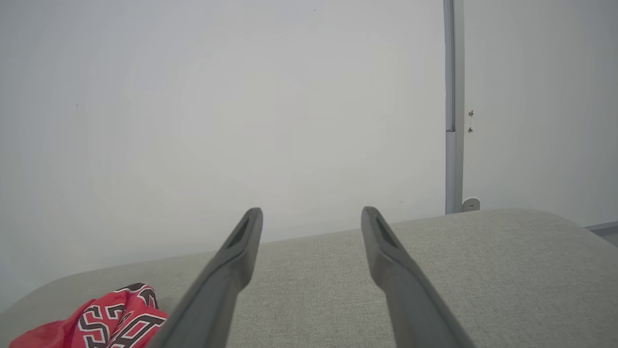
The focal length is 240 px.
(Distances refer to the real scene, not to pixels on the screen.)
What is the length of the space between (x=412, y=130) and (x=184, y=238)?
0.608 metres

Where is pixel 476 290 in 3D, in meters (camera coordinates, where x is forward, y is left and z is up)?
(0.277, -0.190, -0.133)

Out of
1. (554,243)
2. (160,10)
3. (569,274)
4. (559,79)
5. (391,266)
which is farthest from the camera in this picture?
(559,79)

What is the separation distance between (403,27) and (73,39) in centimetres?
66.5

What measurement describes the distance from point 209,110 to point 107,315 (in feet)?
1.270

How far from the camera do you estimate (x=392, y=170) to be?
55.8 centimetres

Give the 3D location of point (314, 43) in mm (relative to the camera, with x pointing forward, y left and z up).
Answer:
(473, -10, 253)

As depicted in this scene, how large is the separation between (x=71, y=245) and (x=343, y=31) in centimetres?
88.1

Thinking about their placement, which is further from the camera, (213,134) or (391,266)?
(213,134)

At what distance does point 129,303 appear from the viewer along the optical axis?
28.8 cm

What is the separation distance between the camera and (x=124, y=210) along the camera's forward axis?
0.603 m

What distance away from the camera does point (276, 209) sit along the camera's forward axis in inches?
23.38

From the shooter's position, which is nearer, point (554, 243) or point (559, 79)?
point (554, 243)

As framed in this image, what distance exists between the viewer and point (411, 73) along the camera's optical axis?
0.489m

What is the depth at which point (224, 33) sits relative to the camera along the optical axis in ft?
1.544

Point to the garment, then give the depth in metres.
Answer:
(109, 321), 0.264 metres

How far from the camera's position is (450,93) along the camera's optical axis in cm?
55.3

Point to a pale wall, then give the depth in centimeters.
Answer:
(214, 93), 50.7 centimeters

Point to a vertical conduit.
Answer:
[451, 93]

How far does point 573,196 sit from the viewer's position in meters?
0.646
